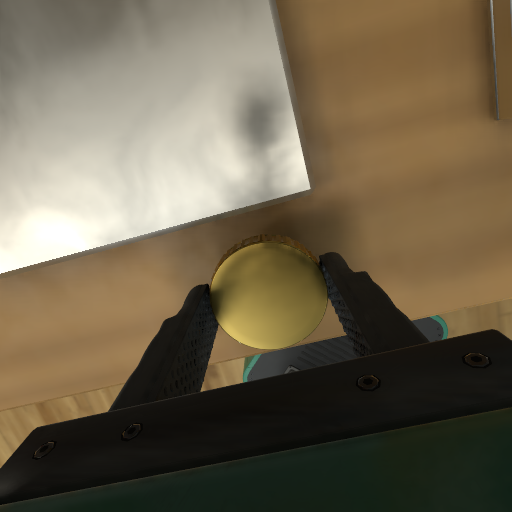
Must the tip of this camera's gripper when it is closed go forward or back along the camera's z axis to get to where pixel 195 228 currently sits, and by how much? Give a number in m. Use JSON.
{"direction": "forward", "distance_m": 0.026}

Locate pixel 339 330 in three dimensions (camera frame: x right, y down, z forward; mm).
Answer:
(60, 53, 230)

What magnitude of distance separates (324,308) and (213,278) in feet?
0.203

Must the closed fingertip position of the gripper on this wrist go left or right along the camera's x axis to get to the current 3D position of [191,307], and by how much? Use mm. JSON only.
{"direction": "left", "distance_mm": 38}

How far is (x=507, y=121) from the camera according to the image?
0.187 meters

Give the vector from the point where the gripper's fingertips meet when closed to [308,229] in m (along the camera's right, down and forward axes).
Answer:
(0.027, -0.036, 0.024)

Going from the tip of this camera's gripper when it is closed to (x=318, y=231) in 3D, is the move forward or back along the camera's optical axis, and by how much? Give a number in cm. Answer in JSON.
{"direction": "forward", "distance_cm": 2.4}

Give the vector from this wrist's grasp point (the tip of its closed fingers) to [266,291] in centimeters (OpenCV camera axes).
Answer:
(-0.1, 0.1, -1.3)

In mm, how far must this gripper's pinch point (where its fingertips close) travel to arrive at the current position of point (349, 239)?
67

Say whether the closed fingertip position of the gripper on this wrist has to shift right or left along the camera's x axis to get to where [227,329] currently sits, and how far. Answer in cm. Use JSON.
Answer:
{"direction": "left", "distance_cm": 2.3}

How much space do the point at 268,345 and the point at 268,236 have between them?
0.203ft

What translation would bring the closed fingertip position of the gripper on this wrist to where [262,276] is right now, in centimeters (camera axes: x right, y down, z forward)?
(-0.3, -0.8, -1.5)

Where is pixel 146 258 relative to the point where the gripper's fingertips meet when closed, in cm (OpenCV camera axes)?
(-8.1, -1.7, 3.4)

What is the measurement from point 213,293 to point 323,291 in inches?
2.32

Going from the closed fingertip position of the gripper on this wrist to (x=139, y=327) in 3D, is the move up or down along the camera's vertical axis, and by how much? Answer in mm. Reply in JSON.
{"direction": "down", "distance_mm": 34}

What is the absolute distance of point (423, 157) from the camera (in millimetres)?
194

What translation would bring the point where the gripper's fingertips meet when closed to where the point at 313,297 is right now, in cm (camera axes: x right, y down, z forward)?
(2.4, 0.4, -1.3)

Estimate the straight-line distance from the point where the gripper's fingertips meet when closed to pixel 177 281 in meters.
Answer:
0.072

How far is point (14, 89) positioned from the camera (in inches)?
6.45

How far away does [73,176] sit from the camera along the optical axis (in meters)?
0.176
